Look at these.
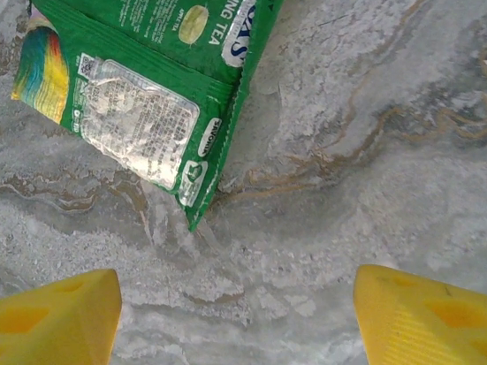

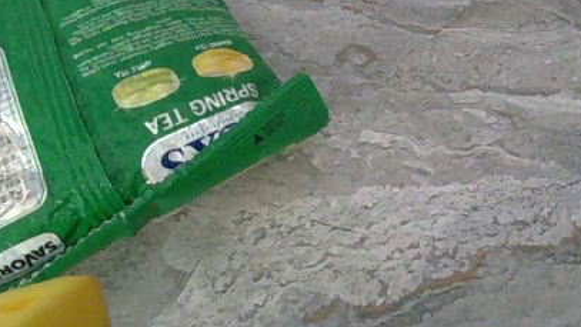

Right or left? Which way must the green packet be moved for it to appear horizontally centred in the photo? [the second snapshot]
right
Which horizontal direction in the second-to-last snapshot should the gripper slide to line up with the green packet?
left
